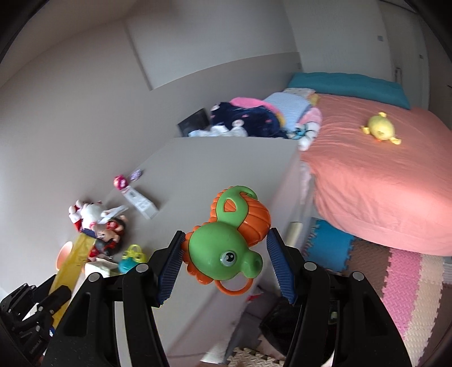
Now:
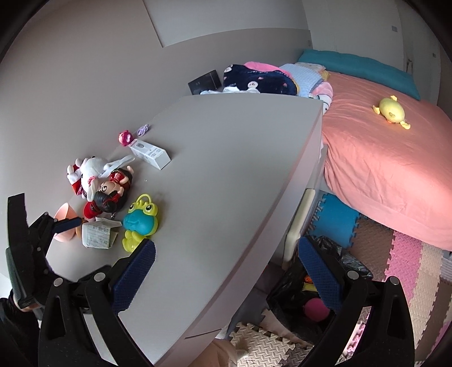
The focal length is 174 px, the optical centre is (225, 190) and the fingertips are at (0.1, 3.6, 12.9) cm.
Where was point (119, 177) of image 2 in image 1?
[115, 226]
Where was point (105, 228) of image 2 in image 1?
[105, 269]
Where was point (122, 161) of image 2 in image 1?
[116, 211]
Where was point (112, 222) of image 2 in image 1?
[111, 264]
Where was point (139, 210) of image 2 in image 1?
[131, 258]
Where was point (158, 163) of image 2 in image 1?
[148, 214]
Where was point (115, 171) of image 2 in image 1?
[111, 220]
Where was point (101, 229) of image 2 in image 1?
[102, 269]
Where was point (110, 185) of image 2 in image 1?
[107, 233]
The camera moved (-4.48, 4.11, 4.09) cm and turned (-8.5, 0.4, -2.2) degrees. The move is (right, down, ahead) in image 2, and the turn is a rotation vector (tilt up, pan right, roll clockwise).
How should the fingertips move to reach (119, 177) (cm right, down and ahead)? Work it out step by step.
In image 1: (115, 226)
Lens distortion: too large to triangulate
Estimated depth ≈ 25.3 cm
Right of the camera ≈ -18.0 cm
Down from the camera ≈ -2.2 cm
Offset = (right, down, depth) - fingertips = (-18.0, -2.2, 25.3) - (0.1, 3.6, 12.9) = (-18.1, -5.8, 12.4) cm
Between the fingers? no
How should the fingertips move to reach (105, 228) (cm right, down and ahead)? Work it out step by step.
In image 1: (105, 269)
Lens distortion: too large to triangulate
Estimated depth ≈ 20.2 cm
Right of the camera ≈ -17.4 cm
Down from the camera ≈ 5.4 cm
Offset = (right, down, depth) - fingertips = (-17.4, 5.4, 20.2) - (0.1, 3.6, 12.9) = (-17.5, 1.8, 7.3) cm
Between the fingers? no
